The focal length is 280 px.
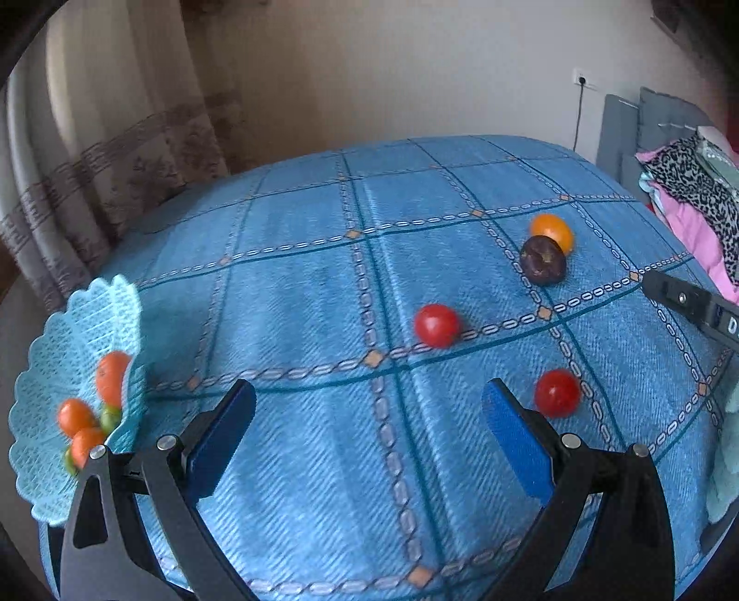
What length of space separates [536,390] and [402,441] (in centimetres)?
7.7

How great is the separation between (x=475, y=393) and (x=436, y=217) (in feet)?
0.575

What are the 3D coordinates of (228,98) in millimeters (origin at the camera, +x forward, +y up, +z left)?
(732, 732, 494)

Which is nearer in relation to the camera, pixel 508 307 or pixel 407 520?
pixel 407 520

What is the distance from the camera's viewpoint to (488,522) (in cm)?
9.9

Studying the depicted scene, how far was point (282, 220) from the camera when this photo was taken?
0.927 ft

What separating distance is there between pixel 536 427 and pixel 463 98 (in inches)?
47.53

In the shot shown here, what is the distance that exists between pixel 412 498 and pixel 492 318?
0.124 metres

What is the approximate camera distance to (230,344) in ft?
0.603

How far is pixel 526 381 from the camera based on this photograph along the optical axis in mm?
146

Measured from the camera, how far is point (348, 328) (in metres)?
0.188

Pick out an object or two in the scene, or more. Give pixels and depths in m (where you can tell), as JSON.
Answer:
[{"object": "blue patterned tablecloth", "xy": [300, 296], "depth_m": 0.210}, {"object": "pale lattice basket", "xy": [42, 444]}]

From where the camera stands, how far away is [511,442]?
0.264 feet

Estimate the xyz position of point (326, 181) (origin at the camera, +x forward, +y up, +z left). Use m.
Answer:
(0.337, 0.155, 0.051)

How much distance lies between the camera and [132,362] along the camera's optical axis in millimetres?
113

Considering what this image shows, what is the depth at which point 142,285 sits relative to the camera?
241 mm

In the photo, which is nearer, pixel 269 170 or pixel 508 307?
pixel 508 307

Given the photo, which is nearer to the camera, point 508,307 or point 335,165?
point 508,307
